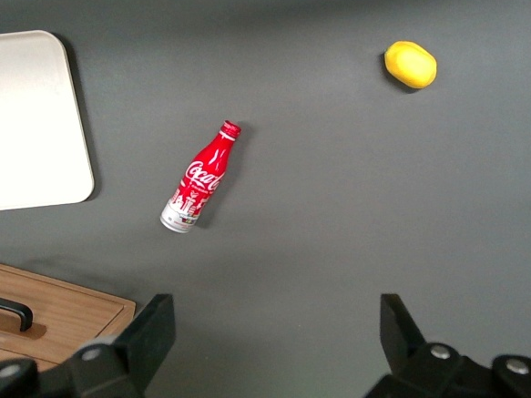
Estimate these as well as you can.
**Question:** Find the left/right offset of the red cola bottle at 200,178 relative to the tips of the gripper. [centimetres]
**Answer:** 13.6 left

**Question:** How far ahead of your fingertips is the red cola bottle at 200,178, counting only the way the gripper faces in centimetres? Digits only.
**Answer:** 37.9

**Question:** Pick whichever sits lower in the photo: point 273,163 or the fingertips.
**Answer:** the fingertips

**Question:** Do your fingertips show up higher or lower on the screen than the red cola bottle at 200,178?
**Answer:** lower

